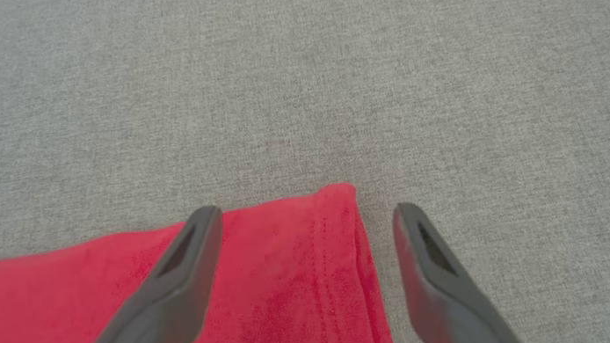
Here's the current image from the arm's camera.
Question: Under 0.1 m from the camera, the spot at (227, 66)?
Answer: No

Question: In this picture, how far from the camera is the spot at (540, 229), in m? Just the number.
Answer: 0.166

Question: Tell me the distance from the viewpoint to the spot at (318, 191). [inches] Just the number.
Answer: 7.1

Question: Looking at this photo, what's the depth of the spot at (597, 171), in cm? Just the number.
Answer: 17.4

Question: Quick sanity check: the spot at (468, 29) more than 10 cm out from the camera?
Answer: Yes

